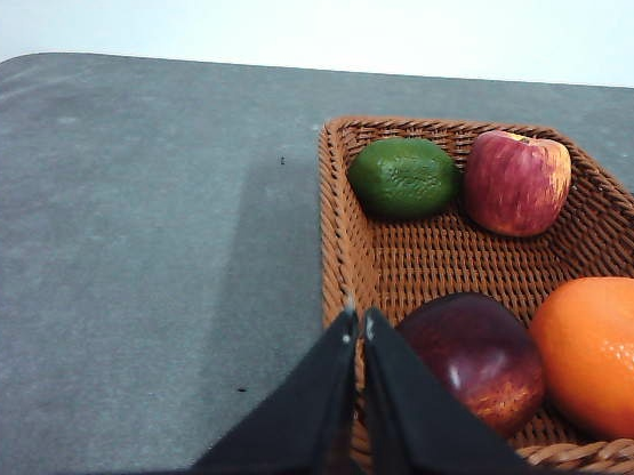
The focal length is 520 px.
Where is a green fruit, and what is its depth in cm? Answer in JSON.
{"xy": [401, 177], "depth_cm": 35.0}
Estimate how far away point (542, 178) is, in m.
0.337
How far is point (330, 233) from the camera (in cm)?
26.8
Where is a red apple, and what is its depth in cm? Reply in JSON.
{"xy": [518, 175], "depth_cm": 33.6}
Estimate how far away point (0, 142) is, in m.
0.458
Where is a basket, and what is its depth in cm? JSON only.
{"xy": [393, 266], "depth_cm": 33.2}
